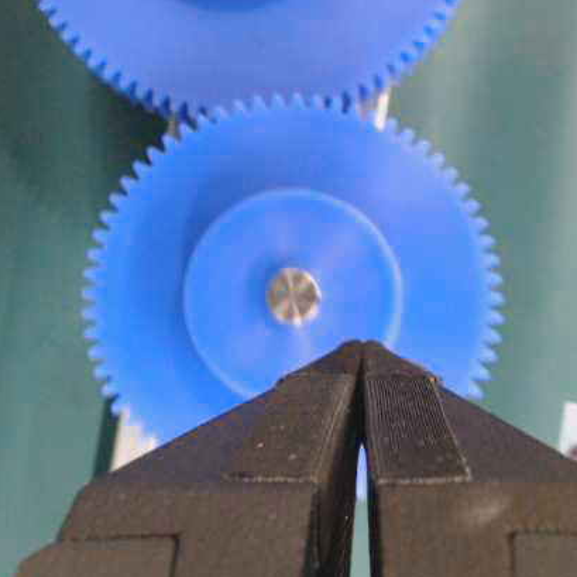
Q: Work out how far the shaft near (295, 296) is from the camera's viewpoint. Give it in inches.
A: 8.0in
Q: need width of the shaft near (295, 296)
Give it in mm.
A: 12mm
